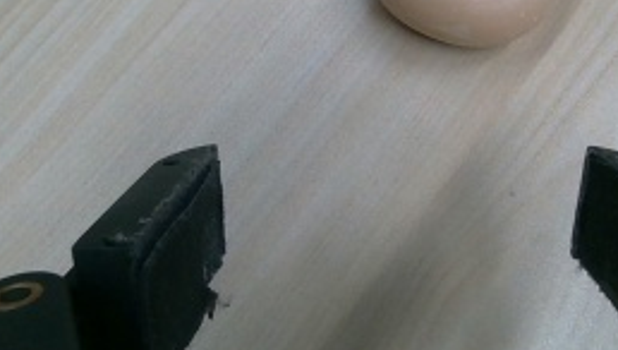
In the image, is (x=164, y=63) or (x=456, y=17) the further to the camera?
(x=164, y=63)

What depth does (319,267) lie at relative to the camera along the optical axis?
13.8 centimetres

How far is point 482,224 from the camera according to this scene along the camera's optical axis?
0.447 ft

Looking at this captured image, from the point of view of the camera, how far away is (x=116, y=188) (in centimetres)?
14.7

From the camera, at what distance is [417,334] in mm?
133

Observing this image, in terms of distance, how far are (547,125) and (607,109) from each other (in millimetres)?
18

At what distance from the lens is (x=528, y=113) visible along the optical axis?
14.0 cm

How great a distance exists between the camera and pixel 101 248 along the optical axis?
69 millimetres

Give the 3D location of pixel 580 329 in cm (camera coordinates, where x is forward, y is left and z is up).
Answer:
(12.9, -7.0, -4.0)

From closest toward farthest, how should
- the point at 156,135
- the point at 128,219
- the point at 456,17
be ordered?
the point at 128,219 < the point at 456,17 < the point at 156,135

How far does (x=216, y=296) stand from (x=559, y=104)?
10.7 centimetres

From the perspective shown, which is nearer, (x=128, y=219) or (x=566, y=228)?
(x=128, y=219)

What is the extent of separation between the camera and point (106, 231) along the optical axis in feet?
0.237

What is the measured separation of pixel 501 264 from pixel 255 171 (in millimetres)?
70

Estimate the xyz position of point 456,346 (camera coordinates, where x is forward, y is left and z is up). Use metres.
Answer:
(0.132, -0.038, -0.043)

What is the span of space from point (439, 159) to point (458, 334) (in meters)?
0.046

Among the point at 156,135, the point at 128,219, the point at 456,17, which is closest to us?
the point at 128,219

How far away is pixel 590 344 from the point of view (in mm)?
128

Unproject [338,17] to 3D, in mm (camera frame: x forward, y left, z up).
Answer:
(151, -9, 46)

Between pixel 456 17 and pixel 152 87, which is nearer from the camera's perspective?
pixel 456 17

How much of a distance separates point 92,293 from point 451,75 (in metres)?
0.110

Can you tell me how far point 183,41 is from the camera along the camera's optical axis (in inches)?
6.04

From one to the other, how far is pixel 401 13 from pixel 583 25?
5.7cm
